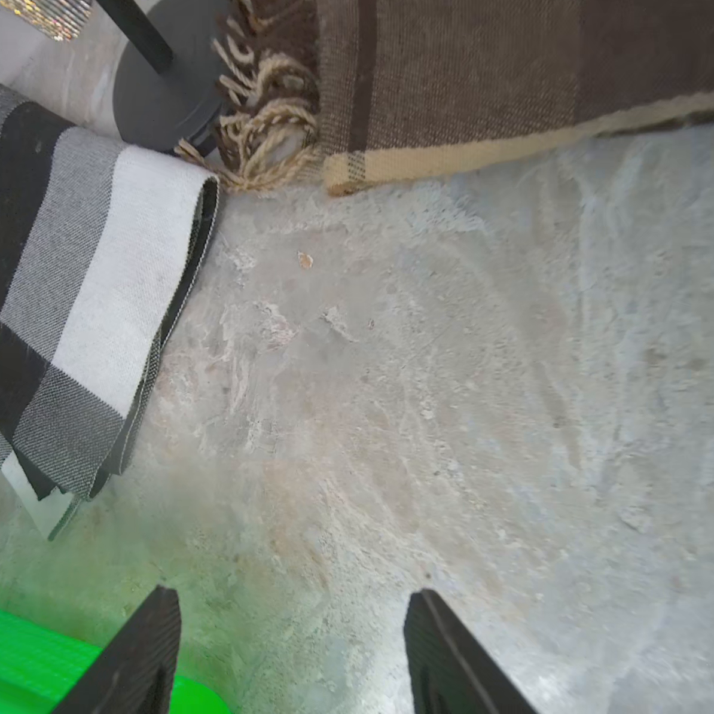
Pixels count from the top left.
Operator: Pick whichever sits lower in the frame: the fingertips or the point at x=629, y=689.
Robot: the point at x=629, y=689
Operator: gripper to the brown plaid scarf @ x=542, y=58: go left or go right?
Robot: right
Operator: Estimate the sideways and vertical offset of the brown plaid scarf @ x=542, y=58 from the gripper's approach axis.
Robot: right by 10.4 centimetres, up by 12.0 centimetres
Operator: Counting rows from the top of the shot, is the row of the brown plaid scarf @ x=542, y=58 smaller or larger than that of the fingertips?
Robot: smaller
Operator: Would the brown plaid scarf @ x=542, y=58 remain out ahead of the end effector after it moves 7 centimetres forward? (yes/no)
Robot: yes
